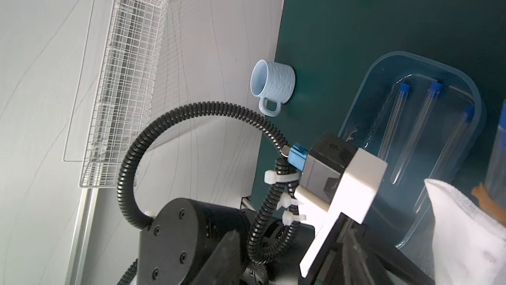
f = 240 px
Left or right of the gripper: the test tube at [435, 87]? Should be right.
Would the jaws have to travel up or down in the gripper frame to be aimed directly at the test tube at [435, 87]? It's down.
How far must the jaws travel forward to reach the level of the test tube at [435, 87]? Something like 26.8cm.
